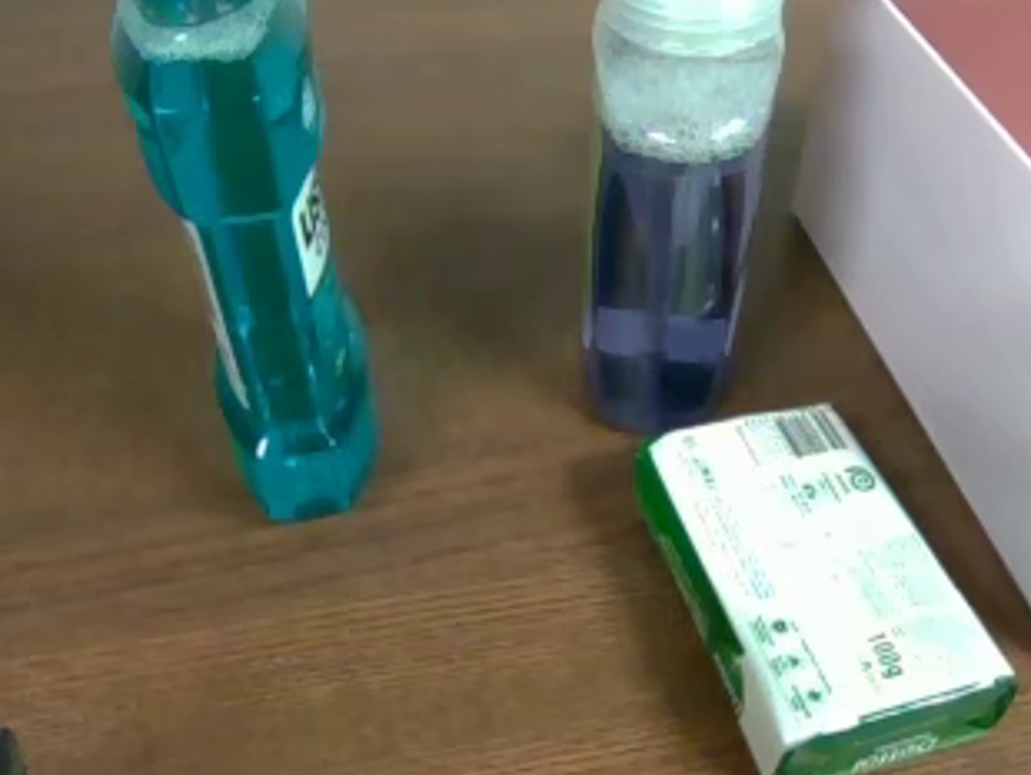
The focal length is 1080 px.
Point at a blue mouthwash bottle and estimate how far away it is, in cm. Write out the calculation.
Pixel: (211, 31)
Opposite edges: (147, 167), (320, 135)
Span in the image = √((320 − 147)² + (167 − 135)²) = 176 px
Physical span ≈ 3.4 cm
Depth = focal length × physical span ÷ span in the image = 1080 × 3.4 ÷ 176 = 20.9 cm
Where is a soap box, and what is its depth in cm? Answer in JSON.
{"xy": [869, 676], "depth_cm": 22.6}
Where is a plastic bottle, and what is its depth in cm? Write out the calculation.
Pixel: (690, 4)
Opposite edges: (598, 111), (765, 119)
Span in the image = √((765 − 598)² + (119 − 111)²) = 167 px
Physical span ≈ 3.9 cm
Depth = focal length × physical span ÷ span in the image = 1080 × 3.9 ÷ 167 = 25.2 cm
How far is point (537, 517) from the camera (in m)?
0.294
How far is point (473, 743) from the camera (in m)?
0.248
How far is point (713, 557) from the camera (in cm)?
24.8
